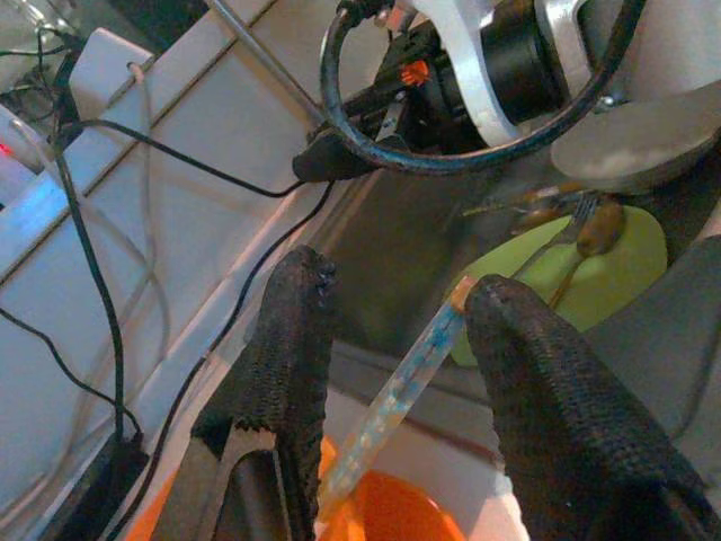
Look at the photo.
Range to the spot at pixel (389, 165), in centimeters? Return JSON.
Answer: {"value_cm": 14}
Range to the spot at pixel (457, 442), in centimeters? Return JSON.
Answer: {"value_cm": 21}
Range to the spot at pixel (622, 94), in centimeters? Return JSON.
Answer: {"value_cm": 17}
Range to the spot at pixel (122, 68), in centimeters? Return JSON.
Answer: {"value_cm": 44}
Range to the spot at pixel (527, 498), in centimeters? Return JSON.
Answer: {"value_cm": 8}
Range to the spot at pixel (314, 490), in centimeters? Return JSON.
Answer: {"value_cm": 7}
